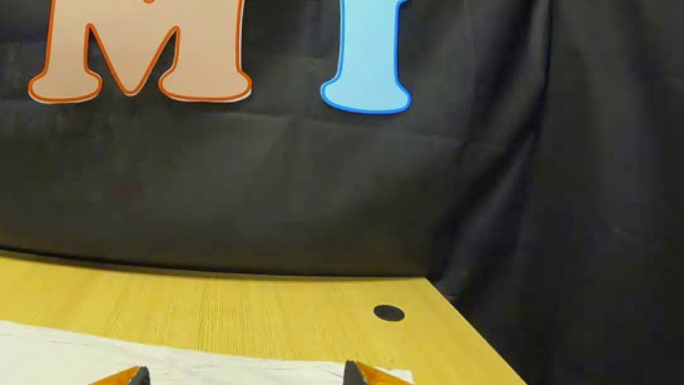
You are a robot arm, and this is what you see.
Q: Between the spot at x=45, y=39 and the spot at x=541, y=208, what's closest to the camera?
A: The spot at x=45, y=39.
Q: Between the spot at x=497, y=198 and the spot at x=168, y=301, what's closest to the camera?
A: The spot at x=168, y=301.
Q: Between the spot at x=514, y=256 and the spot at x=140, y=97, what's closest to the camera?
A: The spot at x=140, y=97.
